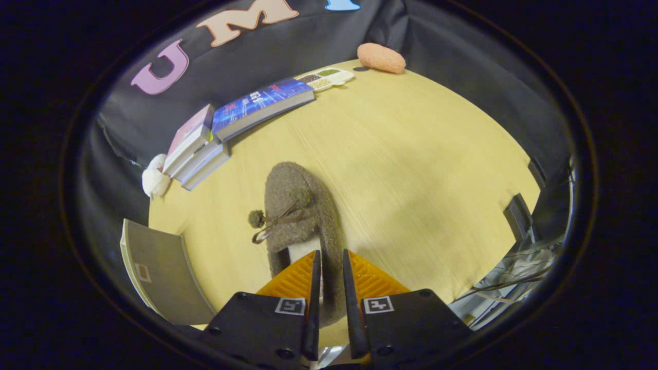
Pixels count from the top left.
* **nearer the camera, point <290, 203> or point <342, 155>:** point <290, 203>
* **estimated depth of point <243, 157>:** 33.3 centimetres
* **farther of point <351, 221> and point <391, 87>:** point <391, 87>
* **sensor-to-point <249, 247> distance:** 24.9 centimetres
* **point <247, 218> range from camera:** 27.3 centimetres
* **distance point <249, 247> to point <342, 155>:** 24.5 centimetres
